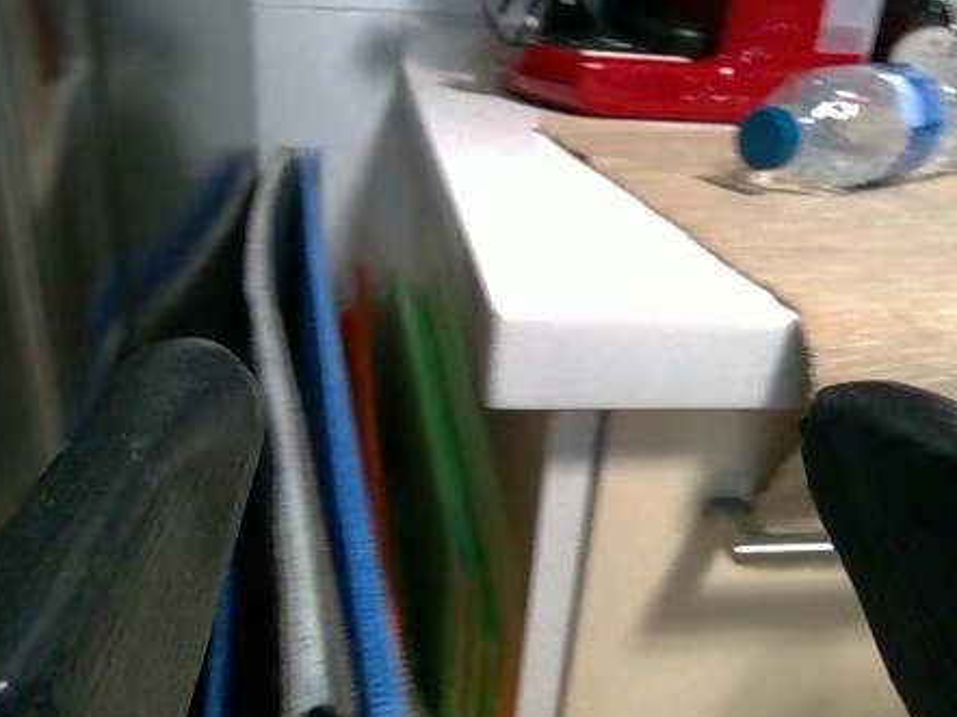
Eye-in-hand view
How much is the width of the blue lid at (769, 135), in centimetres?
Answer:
About 2.7 cm.
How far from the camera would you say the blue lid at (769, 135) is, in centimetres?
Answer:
About 40.8 cm.
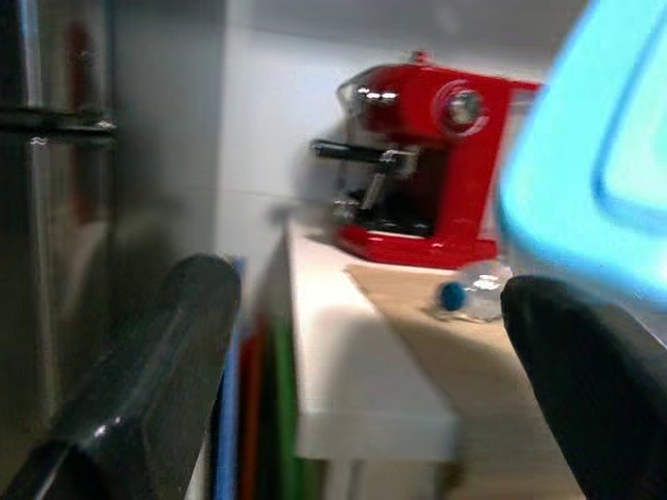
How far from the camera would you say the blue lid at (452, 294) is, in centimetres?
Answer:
About 40.3 cm.
